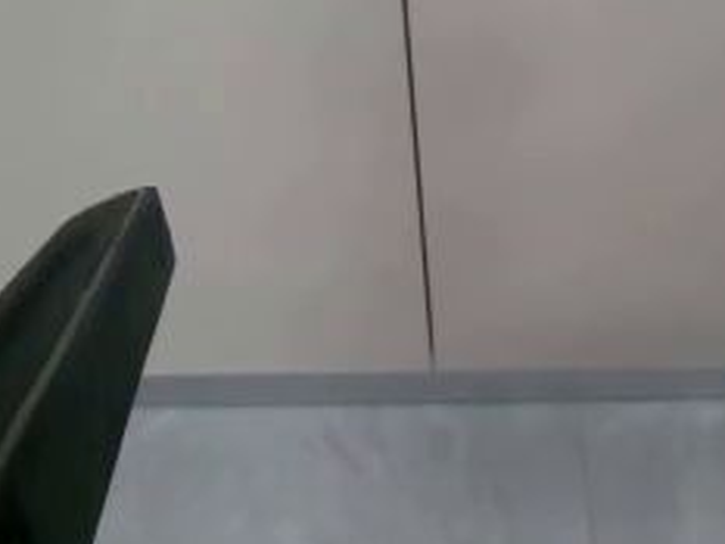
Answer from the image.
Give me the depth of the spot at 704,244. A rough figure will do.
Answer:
66 cm
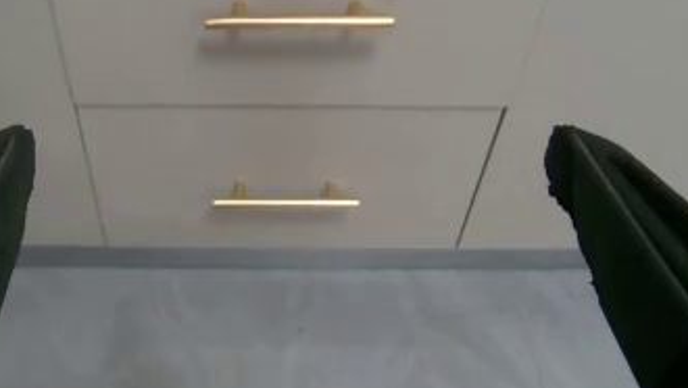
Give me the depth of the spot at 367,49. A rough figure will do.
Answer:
63 cm
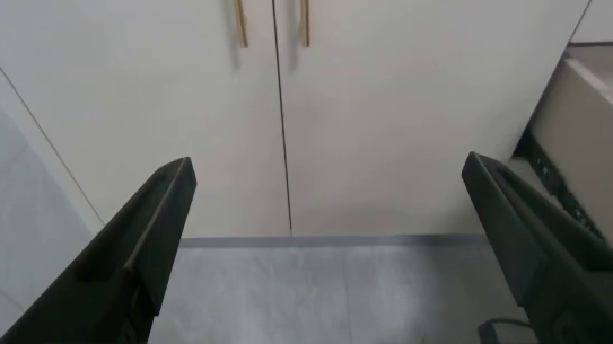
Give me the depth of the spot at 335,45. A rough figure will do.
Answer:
50 cm
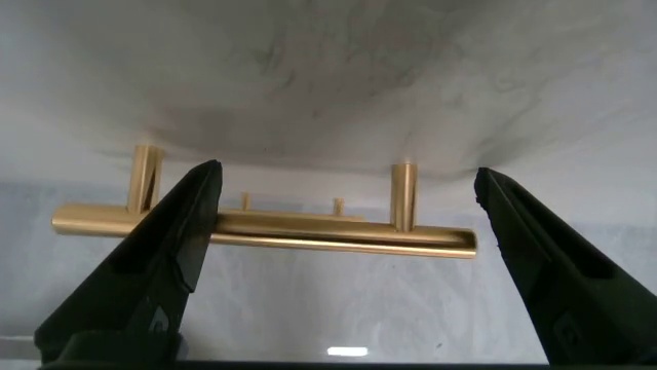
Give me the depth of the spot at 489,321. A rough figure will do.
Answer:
54 cm
